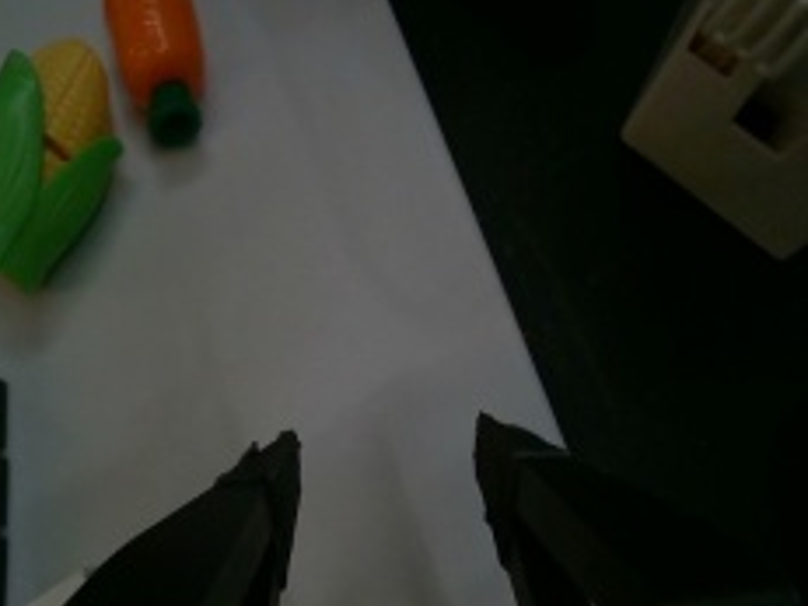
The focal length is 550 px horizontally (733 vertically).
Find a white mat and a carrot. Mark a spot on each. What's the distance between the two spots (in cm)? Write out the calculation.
White mat: pixel (267, 288), depth ~ 22.3 cm
Carrot: pixel (152, 15), depth ~ 21.3 cm
Offset in the image plane ~ 9.1 cm
Depth offset = 22.3 - 21.3 = 1.0 cm
Straight-line distance = sqrt(offset in the image plane**2 + depth offset**2) = sqrt(9.1**2 + 1.0**2) = 9.2 cm
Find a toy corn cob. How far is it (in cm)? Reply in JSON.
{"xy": [19, 166], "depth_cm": 19.4}
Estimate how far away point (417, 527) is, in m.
0.203
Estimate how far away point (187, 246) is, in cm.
22.8
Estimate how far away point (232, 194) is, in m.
0.232
